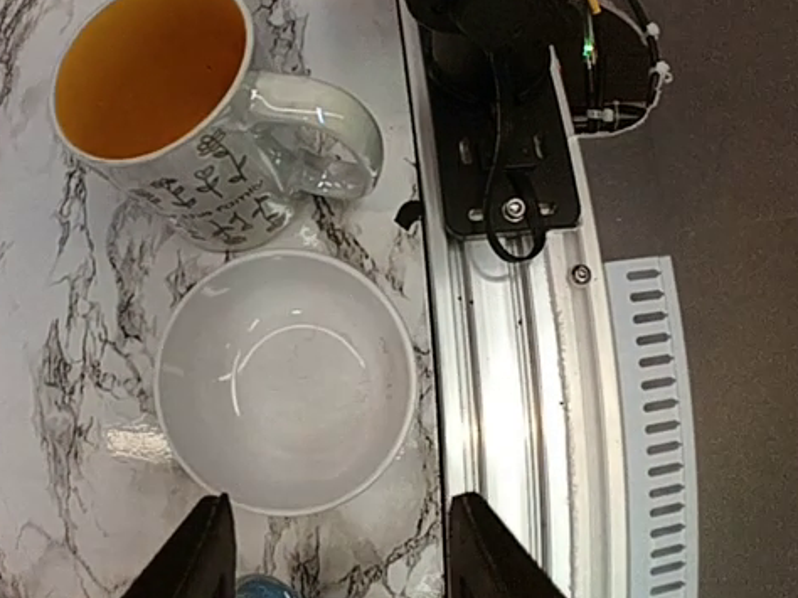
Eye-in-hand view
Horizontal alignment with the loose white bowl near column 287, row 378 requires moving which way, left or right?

left

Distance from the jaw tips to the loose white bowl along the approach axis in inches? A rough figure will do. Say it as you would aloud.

six inches

